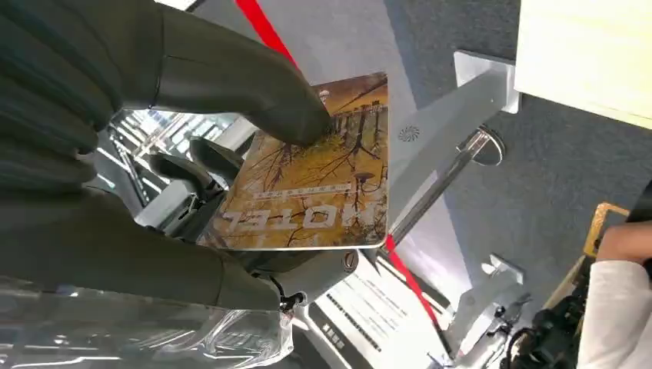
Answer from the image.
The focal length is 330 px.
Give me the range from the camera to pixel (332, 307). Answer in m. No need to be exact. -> About 7.72 metres.
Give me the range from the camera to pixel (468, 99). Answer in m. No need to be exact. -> About 1.42 metres.
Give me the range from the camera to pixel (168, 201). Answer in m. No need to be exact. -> About 3.74 metres.
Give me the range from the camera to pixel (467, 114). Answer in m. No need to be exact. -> About 1.42 metres.
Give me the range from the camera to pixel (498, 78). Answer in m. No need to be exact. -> About 1.45 metres.
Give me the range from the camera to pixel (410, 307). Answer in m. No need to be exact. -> About 7.12 metres.
